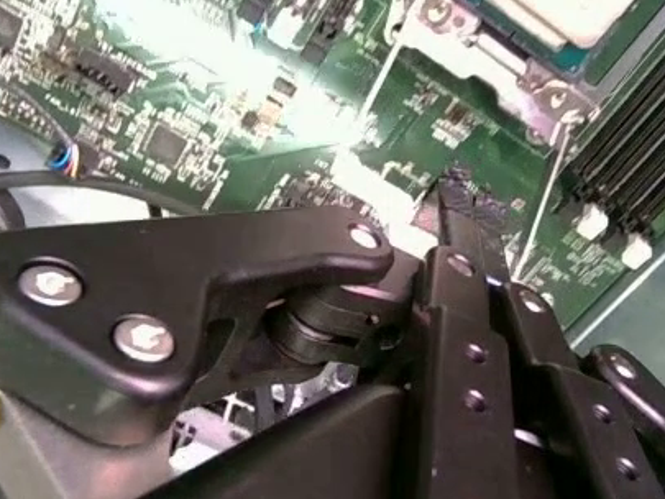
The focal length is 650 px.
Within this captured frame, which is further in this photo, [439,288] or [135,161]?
[135,161]

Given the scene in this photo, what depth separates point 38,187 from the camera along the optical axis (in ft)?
0.831

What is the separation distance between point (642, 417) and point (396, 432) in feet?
0.161

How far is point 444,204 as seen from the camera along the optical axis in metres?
0.147

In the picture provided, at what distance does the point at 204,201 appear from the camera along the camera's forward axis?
236 millimetres

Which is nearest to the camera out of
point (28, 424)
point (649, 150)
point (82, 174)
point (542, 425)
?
point (28, 424)

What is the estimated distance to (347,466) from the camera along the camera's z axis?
2.83 inches

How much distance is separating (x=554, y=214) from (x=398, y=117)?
6.6 centimetres

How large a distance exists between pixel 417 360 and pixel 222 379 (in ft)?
0.100

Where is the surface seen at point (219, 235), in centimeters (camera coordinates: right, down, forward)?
(-1.6, -0.2, 9.6)

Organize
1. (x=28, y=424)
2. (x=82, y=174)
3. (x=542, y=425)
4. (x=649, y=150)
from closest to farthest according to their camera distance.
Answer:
(x=28, y=424) → (x=542, y=425) → (x=649, y=150) → (x=82, y=174)

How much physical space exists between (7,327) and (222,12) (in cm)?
15.6

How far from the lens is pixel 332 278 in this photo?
0.343 ft

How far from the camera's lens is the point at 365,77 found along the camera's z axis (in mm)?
208

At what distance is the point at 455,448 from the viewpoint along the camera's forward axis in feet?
0.232

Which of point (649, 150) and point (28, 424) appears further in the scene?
point (649, 150)

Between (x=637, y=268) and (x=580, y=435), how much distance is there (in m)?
0.168

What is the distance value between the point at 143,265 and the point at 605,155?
0.173 meters

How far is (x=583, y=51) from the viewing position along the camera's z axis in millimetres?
190

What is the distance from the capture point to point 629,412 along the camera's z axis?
0.104 metres

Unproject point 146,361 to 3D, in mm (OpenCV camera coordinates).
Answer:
(-19, 12, 70)

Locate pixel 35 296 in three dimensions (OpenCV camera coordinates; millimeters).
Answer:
(-31, 5, 71)

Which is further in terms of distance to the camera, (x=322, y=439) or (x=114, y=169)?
(x=114, y=169)
